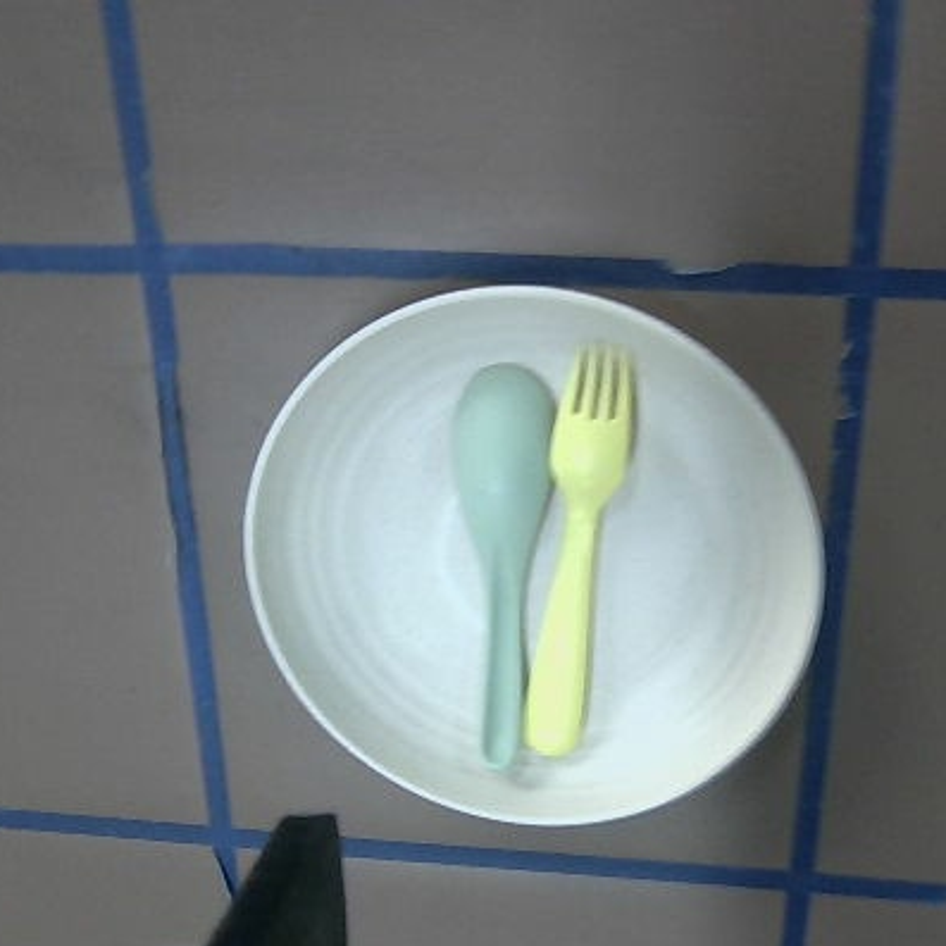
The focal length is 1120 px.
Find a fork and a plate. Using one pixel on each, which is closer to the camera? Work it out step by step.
Fork: pixel (592, 430), depth ~ 37.3 cm
Plate: pixel (365, 584), depth ~ 41.3 cm
Comparison: 37.3 < 41.3
Closer to the camera: fork
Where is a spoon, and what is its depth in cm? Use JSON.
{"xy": [503, 418], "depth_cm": 37.7}
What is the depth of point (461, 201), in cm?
36.8
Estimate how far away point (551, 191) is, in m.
0.365
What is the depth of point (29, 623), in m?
0.439
